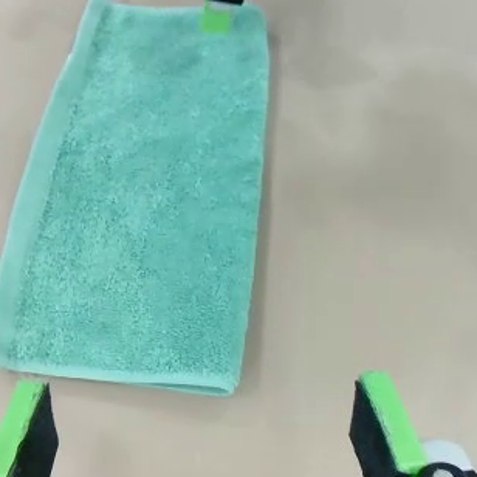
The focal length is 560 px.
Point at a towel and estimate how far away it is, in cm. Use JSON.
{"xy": [123, 284], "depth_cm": 38.1}
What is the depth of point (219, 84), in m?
0.463
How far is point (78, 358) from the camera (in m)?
0.357
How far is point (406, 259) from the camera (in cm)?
38.9
